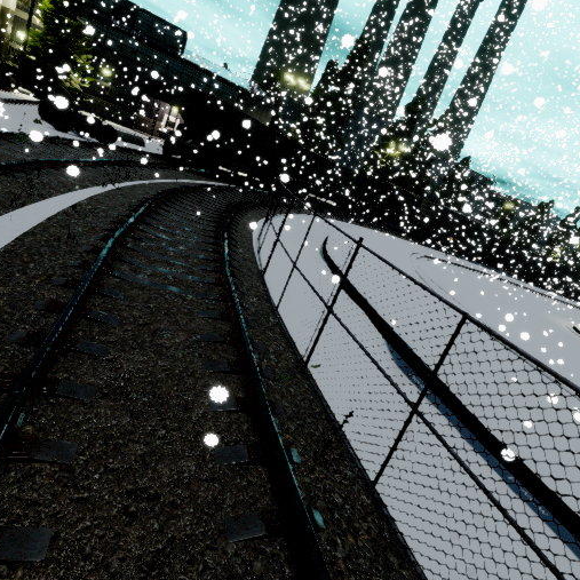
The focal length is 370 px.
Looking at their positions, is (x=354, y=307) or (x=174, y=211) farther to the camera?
(x=174, y=211)

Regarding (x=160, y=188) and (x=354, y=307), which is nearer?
(x=354, y=307)

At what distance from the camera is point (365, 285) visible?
11.5 metres

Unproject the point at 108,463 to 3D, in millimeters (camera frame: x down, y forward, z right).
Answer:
(1311, 2990, -1377)

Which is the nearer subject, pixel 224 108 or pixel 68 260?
pixel 68 260

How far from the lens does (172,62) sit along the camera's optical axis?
33124mm

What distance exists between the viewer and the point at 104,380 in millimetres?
3773

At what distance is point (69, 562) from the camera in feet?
7.68

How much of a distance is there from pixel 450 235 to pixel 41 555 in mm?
46079

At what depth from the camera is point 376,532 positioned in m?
3.35

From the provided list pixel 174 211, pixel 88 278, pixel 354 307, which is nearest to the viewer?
pixel 88 278

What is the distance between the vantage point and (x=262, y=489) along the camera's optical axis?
325cm

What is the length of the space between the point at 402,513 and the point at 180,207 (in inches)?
420

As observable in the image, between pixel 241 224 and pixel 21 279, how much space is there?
896 cm

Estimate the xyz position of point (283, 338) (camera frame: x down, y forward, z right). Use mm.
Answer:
(780, 6234, -100)

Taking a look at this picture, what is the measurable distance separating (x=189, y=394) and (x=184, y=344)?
95cm

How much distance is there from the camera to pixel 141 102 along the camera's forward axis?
116 feet

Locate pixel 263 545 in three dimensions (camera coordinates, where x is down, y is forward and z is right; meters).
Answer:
(1.85, 2.82, -0.18)

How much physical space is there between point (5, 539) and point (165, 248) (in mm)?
6110

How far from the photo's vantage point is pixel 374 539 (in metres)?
3.27

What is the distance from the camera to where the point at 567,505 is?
464cm

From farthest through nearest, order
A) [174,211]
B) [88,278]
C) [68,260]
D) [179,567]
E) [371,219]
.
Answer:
[371,219] → [174,211] → [68,260] → [88,278] → [179,567]

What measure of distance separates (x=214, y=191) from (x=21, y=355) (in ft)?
50.3
